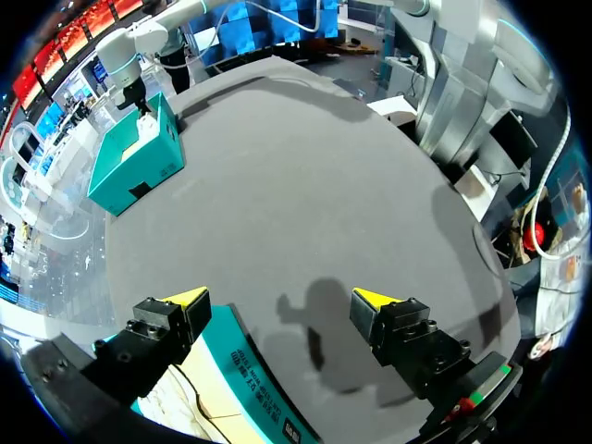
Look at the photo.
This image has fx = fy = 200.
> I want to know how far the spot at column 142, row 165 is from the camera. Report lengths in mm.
395 mm
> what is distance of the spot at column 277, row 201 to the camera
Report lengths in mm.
414 mm
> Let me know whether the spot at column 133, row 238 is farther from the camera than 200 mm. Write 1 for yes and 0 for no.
1
